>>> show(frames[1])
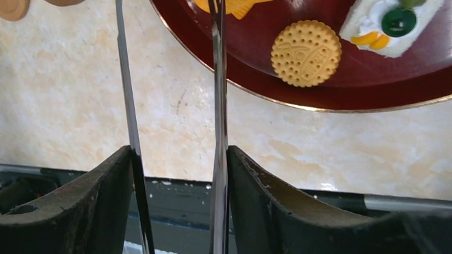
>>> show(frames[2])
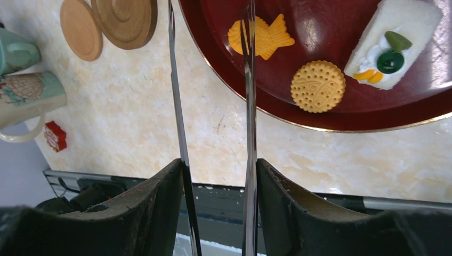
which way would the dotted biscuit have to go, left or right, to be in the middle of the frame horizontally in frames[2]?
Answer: left
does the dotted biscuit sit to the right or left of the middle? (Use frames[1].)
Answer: right
